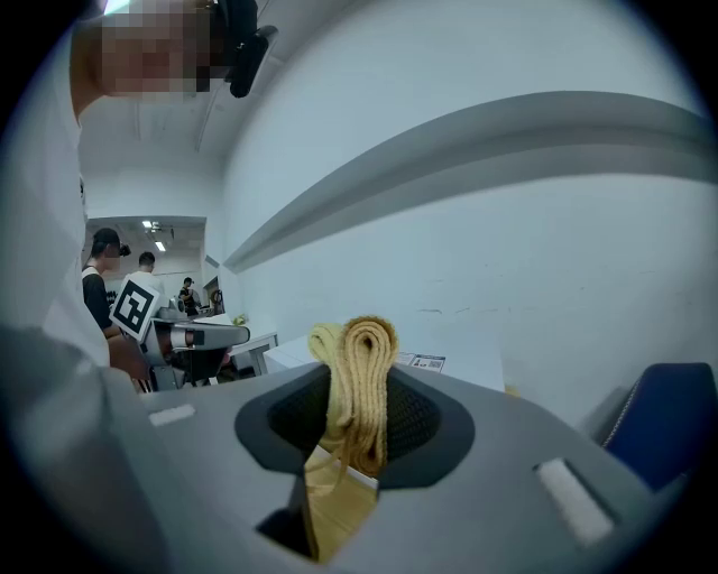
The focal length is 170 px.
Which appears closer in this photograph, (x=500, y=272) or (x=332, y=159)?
(x=500, y=272)

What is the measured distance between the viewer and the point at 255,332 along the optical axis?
1296mm

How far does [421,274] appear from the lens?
538mm

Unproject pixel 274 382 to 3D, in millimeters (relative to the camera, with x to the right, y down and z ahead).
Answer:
(-39, 46, 66)

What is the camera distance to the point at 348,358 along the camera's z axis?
84 mm

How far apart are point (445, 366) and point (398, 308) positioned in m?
0.397

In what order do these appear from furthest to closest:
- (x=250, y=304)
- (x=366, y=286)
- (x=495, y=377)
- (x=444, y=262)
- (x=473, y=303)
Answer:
(x=250, y=304) > (x=366, y=286) > (x=444, y=262) > (x=473, y=303) > (x=495, y=377)

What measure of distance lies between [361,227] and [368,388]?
25.74 inches

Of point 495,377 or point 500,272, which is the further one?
point 500,272

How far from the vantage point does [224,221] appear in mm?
1635

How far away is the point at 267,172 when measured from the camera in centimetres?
85.9

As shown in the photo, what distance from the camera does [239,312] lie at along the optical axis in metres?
1.910

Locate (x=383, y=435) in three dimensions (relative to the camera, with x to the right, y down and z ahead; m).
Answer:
(0.014, 0.088, 0.077)

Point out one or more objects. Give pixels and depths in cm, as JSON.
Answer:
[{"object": "microwave", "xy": [460, 343], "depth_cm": 25.5}, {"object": "cloth", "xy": [357, 386], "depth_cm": 8.1}]

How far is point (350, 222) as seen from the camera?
0.703 m

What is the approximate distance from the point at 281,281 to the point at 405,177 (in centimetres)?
99.8

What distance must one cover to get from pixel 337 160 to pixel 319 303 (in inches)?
25.97

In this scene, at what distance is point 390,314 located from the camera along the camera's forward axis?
0.618 m
